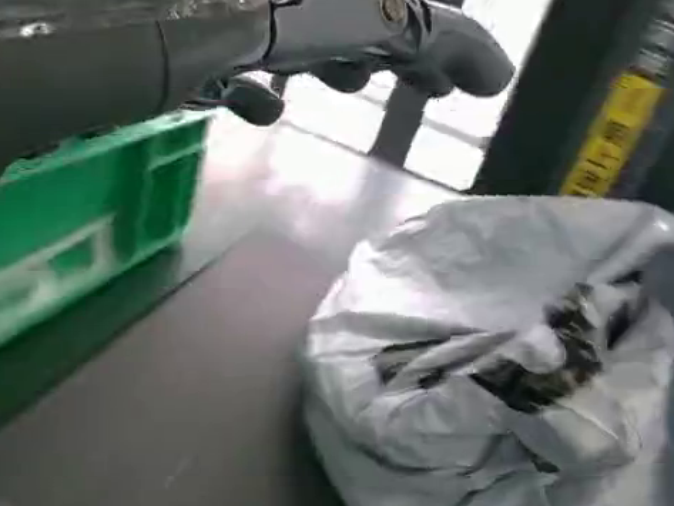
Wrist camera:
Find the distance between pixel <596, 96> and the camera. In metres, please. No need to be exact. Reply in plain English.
Somewhere near 0.34 metres.
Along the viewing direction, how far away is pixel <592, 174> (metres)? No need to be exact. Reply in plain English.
Estimated at 0.35 metres.
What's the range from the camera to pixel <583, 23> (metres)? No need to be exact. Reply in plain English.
I'd estimate 0.33 metres.
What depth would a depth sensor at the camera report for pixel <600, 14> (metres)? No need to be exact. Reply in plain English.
0.32 metres or so.
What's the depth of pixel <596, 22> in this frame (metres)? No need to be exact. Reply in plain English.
Close to 0.33 metres.
